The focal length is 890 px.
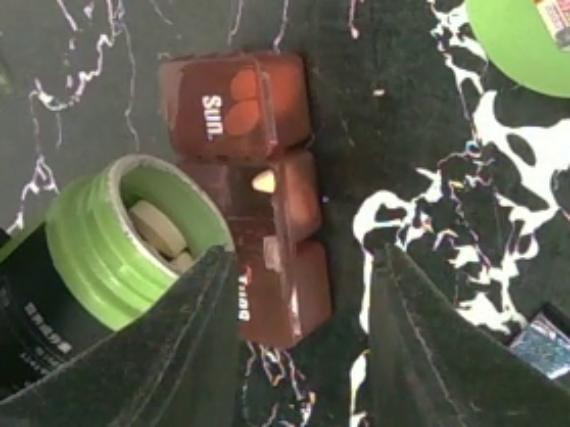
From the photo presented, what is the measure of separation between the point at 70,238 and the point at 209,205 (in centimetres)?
4.3

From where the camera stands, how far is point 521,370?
93mm

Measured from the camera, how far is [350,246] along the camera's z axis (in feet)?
0.868

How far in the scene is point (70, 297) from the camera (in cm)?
22.2

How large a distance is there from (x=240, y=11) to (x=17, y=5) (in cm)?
10.5

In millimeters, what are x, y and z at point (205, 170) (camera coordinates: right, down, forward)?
(-23, -13, 263)

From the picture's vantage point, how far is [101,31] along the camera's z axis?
0.302 metres

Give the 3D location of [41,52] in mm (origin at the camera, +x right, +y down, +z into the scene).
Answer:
(-89, -59, 323)

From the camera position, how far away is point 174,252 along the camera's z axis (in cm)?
24.0

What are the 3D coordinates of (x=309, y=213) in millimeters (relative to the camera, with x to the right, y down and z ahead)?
(7, 0, 260)

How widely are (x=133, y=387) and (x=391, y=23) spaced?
0.550 ft

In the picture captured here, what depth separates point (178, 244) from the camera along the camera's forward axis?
241 mm

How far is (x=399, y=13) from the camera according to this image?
0.233 metres

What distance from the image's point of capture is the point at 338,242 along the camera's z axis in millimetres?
267

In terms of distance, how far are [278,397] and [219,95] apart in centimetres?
10.9

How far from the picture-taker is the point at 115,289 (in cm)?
22.0

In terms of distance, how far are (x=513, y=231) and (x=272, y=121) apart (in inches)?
2.82
